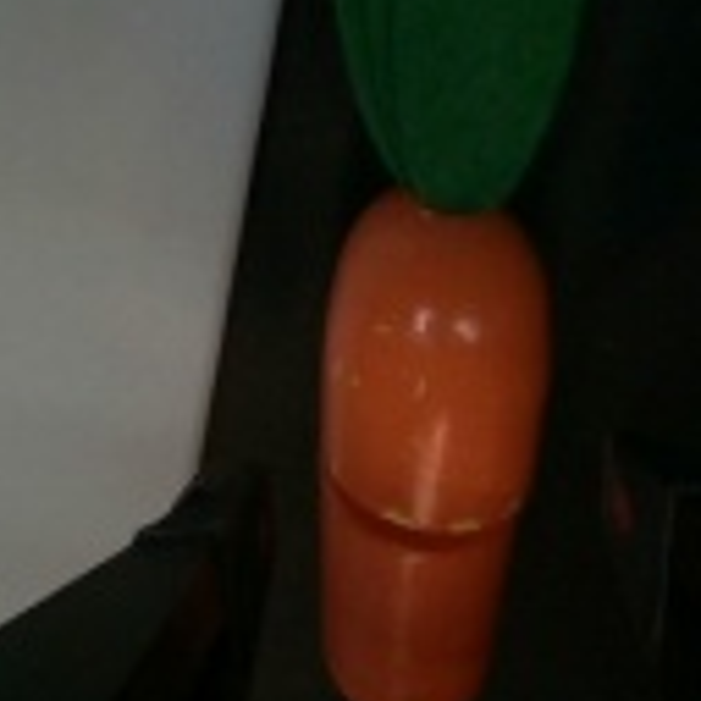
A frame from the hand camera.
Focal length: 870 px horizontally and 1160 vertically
Estimate the camera's range to the surface at (35, 91). Report lengths in cm. Leave out the unit.
15.6

What distance separates the small bright orange carrot located at (438, 455) from the camera in cm? Leave out the unit.
14.5

Estimate depth: the surface at (300, 615). Report lengths in cm. Leave out the unit.
21.3

Are the camera and the surface at (306, 206) less than 7 centimetres apart? Yes or no?
No.

Give me the range from the camera to the surface at (300, 218). Report lengths in cm. Leave out the unit.
16.9

what depth is the surface at (234, 444) at
Report lengths in cm. Leave out the unit.
19.2

Depth to the surface at (449, 576), please. Report lengths in cm. Leave out the unit.
15.6

i need the depth for the surface at (416, 654)
Report lengths in cm. Leave out the unit.
16.4

